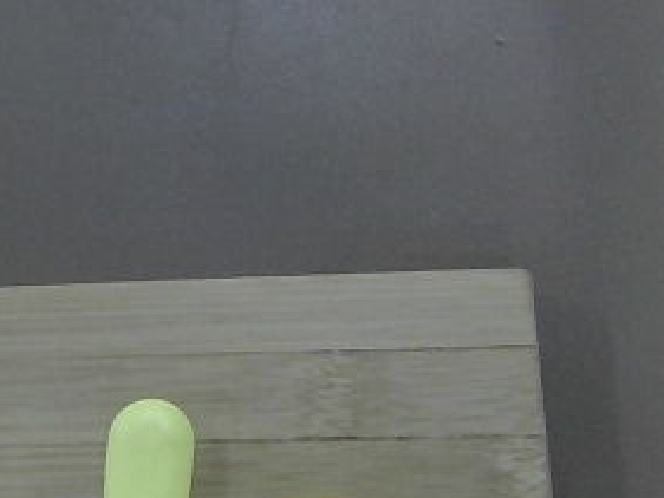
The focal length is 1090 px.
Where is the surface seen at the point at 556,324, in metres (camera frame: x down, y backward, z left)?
(0.020, -0.310, -0.060)

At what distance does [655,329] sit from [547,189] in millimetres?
47

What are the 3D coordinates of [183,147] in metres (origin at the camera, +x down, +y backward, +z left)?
(-0.029, -0.312, 0.043)

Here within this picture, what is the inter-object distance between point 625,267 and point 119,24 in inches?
6.25

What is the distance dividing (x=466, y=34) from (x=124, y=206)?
0.11 m

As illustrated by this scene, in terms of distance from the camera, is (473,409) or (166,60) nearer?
(473,409)

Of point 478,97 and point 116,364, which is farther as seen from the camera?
point 478,97

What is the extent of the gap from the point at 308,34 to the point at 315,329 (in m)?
0.09

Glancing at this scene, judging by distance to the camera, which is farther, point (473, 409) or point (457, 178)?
point (457, 178)

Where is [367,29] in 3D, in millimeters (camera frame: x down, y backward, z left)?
(-64, -321, -10)

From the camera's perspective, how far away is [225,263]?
1.008 ft

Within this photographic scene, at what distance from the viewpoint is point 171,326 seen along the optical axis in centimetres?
28.7

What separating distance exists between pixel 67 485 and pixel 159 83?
11.7 centimetres

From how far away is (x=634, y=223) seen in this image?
0.32m

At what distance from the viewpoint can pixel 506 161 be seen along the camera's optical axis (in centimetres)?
31.7

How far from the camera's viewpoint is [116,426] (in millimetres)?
275

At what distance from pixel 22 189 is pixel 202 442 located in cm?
9.1

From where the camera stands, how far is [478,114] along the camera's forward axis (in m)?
0.32

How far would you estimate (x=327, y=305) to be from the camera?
29.0 centimetres

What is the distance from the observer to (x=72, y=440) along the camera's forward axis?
0.28 meters

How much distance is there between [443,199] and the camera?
0.31 metres
